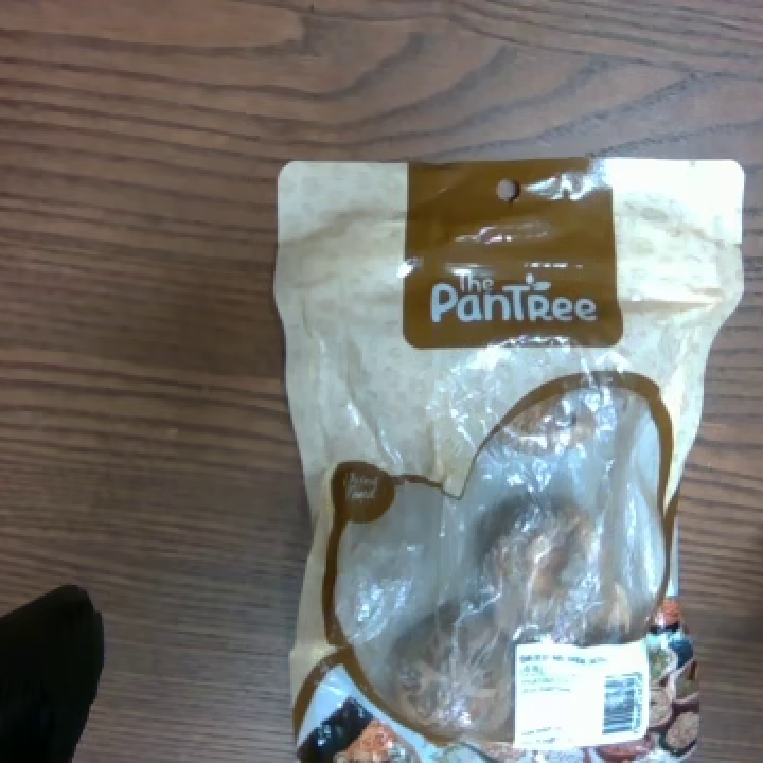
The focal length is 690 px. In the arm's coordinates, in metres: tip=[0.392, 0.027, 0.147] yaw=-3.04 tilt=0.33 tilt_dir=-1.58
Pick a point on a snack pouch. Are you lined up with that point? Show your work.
Snack pouch: pixel (501, 467)
Going straight down, the gripper lands at: (434, 435)
Gap right in the image ≈ 0.022 m
Gap up in the image ≈ -0.011 m
Image right, in the arm's axes = (cos(yaw), sin(yaw)) = (cos(-3.04), sin(-3.04)) = (-0.995, -0.101)
Image up, in the arm's axes = (-sin(yaw), cos(yaw)) = (0.101, -0.995)
Move = gap right · image right + gap up · image up = 0.022 · (-0.995, -0.101) + (-0.011) · (0.101, -0.995) = (-0.023, 0.009) m
New position = tip + move = (0.392, 0.027) + (-0.023, 0.009) = (0.369, 0.036) m
Length of the move = √((-0.023)² + 0.009²) = 0.025 m
Lined up (within 0.02 m)? 0.025 ≥ 0.02, so no
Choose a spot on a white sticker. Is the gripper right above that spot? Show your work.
White sticker: pixel (588, 683)
Going straight down, the gripper lands at: (434, 435)
Gap right in the image ≈ 0.053 m
Gap up in the image ≈ -0.087 m
Image right, in the arm's axes = (cos(yaw), sin(yaw)) = (cos(-3.04), sin(-3.04)) = (-0.995, -0.101)
Image up, in the arm's axes = (-sin(yaw), cos(yaw)) = (0.101, -0.995)
Move = gap right · image right + gap up · image up = 0.053 · (-0.995, -0.101) + (-0.087) · (0.101, -0.995) = (-0.062, 0.081) m
New position = tip + move = (0.392, 0.027) + (-0.062, 0.081) = (0.330, 0.108) m
Length of the move = √((-0.062)² + 0.081²) = 0.102 m
Lined up (within 0.02 m)? 0.102 ≥ 0.02, so no
